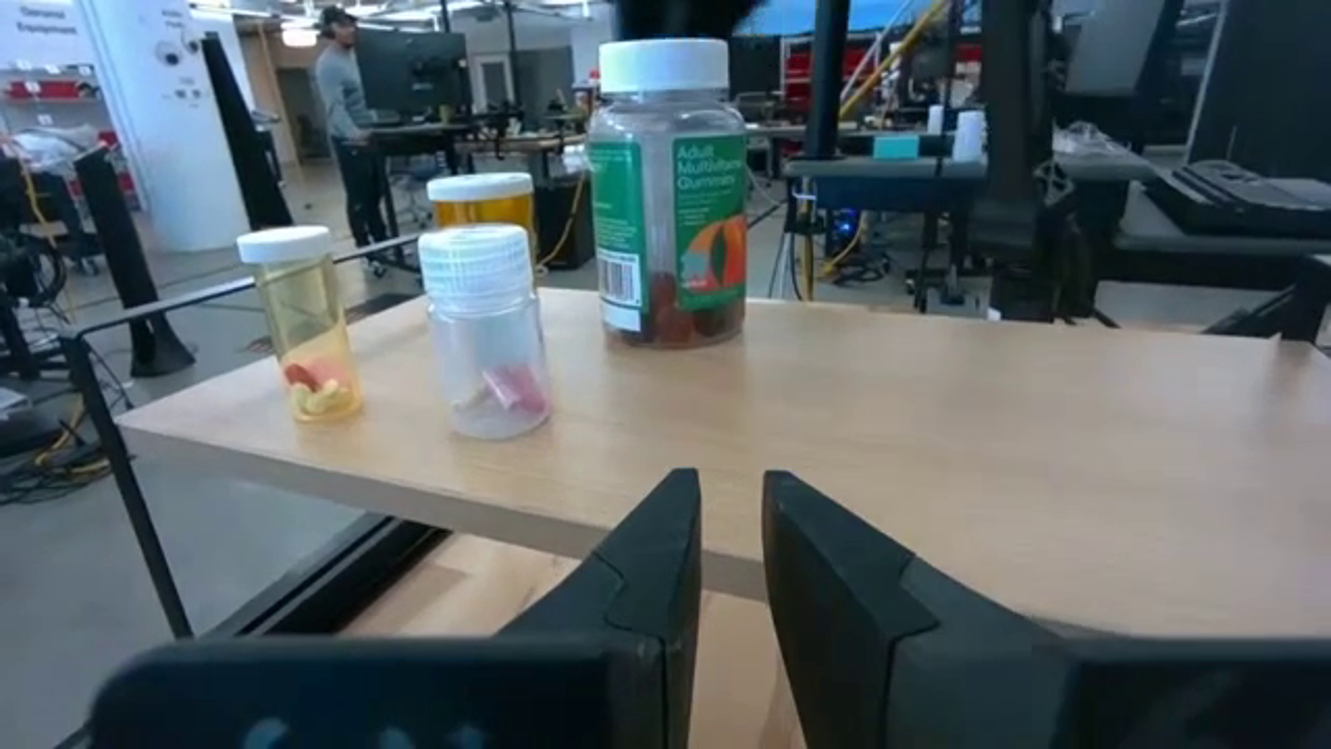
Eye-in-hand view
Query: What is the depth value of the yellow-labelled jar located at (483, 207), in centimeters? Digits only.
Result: 28.3
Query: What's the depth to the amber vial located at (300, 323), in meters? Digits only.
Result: 0.218
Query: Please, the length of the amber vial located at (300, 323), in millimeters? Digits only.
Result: 63
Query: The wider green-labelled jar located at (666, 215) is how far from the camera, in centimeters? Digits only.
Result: 25.5
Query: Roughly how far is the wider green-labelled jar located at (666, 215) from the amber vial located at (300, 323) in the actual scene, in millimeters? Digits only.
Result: 132
